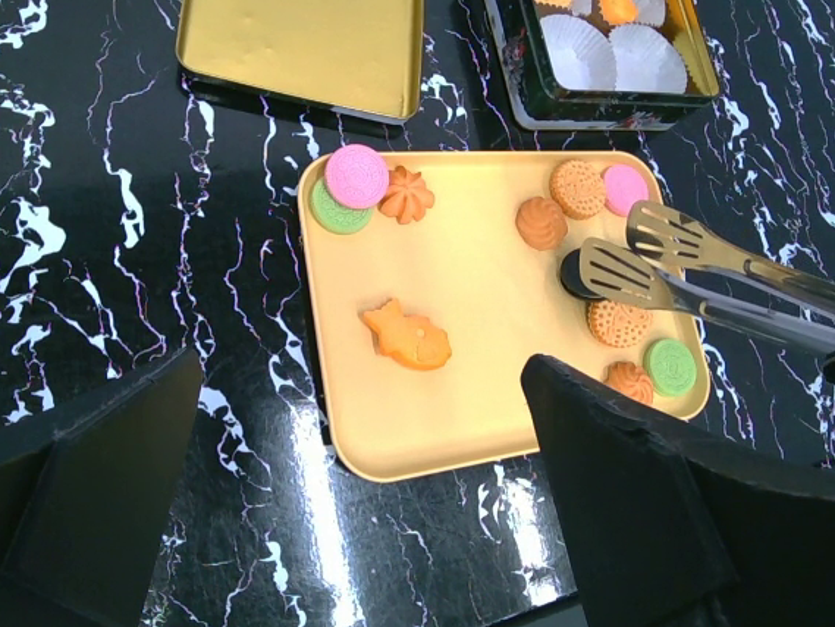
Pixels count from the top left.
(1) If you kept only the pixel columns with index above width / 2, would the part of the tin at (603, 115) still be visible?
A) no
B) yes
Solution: B) yes
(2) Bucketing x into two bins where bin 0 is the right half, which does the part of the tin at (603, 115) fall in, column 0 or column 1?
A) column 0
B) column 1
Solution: A) column 0
